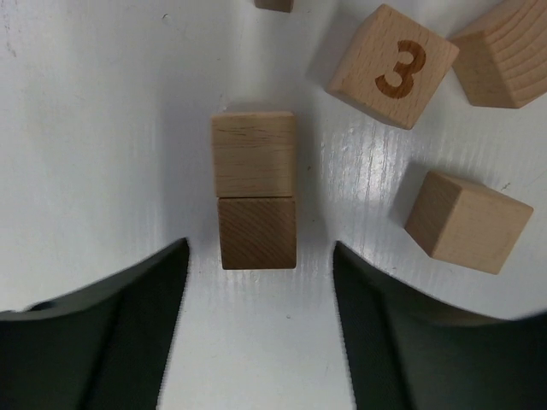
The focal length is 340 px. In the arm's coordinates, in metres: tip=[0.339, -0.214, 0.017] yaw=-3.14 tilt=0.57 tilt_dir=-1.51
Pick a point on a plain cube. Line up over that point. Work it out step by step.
Plain cube: at (468, 223)
Spot straight below the gripper: (258, 246)
Gap right in the image: about 0.080 m
Gap up in the image: about 0.019 m
Image right, in the arm's axes = (cos(yaw), sin(yaw)) = (cos(-3.14), sin(-3.14)) = (-1.000, -0.002)
Image up, in the arm's axes = (-sin(yaw), cos(yaw)) = (0.002, -1.000)
Move = gap right * image right + gap up * image up = 0.080 * (-1.000, -0.002) + 0.019 * (0.002, -1.000) = (-0.080, -0.019) m
Target = tip + move = (0.339, -0.214) + (-0.080, -0.019) = (0.259, -0.233) m
Length of the move = sqrt((-0.080)^2 + (-0.019)^2) = 0.082 m
Already lined up (within 0.02 m)? 0.082 >= 0.02, so no
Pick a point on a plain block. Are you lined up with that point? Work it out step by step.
Plain block: at (255, 155)
Spot straight below the gripper: (258, 246)
Gap right in the image: about 0.000 m
Gap up in the image: about 0.043 m
Image right, in the arm's axes = (cos(yaw), sin(yaw)) = (cos(-3.14), sin(-3.14)) = (-1.000, -0.002)
Image up, in the arm's axes = (-sin(yaw), cos(yaw)) = (0.002, -1.000)
Move = gap right * image right + gap up * image up = 0.000 * (-1.000, -0.002) + 0.043 * (0.002, -1.000) = (0.000, -0.043) m
Target = tip + move = (0.339, -0.214) + (0.000, -0.043) = (0.339, -0.257) m
Length of the move = sqrt(0.000^2 + (-0.043)^2) = 0.043 m
Lined up (within 0.02 m)? 0.043 >= 0.02, so no
